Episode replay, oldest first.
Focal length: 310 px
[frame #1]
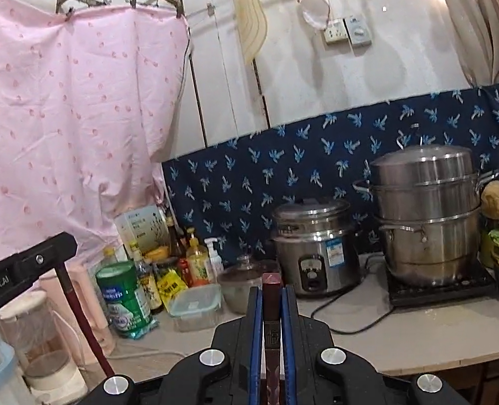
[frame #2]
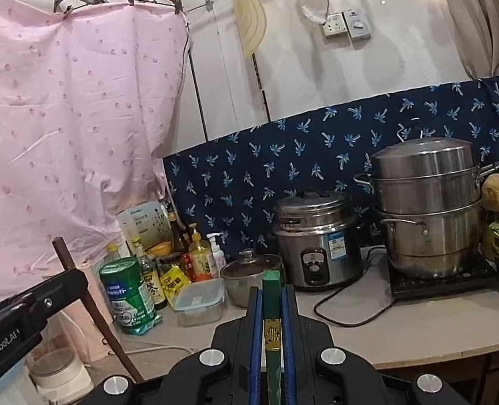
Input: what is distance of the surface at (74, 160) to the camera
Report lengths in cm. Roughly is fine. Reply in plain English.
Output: The camera depth at the surface at (74, 160) is 88 centimeters.
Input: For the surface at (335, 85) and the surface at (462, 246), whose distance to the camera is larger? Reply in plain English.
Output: Looking at the surface at (335, 85) and the surface at (462, 246), the one further back is the surface at (335, 85).
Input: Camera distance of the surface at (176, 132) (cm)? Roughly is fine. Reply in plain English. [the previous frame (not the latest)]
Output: Along the camera's viewing axis, the surface at (176, 132) is 135 centimeters out.
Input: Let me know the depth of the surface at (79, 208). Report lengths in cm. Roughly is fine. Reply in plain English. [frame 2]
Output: Measured from the camera, the surface at (79, 208) is 87 centimeters away.
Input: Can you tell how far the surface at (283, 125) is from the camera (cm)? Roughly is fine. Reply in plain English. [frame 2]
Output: The camera sees the surface at (283, 125) at a depth of 107 centimeters.
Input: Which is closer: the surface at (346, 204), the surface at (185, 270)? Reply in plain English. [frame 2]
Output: Of the surface at (346, 204) and the surface at (185, 270), the one in front from the camera's view is the surface at (346, 204).
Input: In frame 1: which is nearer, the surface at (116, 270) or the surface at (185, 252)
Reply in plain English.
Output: Of the surface at (116, 270) and the surface at (185, 252), the shallower in depth is the surface at (116, 270).
